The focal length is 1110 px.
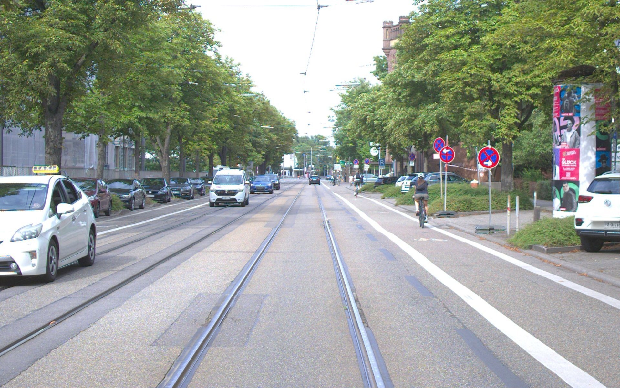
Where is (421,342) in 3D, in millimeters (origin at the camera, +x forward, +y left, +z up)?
(10015, -1025, -1367)

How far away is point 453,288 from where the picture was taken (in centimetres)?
1505

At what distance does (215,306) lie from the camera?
12.7 m

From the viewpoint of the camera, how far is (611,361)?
362 inches

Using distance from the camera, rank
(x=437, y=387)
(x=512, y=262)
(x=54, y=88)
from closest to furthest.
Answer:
(x=437, y=387) < (x=512, y=262) < (x=54, y=88)

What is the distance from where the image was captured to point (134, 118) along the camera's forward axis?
5409 cm

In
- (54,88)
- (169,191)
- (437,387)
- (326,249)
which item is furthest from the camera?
(169,191)

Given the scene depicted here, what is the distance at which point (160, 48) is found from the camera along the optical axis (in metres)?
48.0

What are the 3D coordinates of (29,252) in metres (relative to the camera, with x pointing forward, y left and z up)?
(15.20, 3.83, -0.85)

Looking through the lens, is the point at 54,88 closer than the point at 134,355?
No

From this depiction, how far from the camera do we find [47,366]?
8566mm

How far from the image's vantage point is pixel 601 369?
8.96 m

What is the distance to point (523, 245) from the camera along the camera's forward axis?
23989 mm

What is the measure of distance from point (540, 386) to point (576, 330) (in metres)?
3.41

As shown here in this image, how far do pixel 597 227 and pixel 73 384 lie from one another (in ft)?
51.0

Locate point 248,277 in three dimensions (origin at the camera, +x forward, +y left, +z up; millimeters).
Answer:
(16252, 870, -1280)

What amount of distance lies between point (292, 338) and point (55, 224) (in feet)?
21.1

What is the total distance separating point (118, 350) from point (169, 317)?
7.02ft

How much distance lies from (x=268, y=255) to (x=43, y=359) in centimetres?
1163

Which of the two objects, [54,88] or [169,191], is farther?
[169,191]

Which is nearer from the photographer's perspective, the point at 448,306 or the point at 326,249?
the point at 448,306

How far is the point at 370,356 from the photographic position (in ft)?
30.7

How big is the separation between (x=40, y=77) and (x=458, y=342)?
24.9 meters
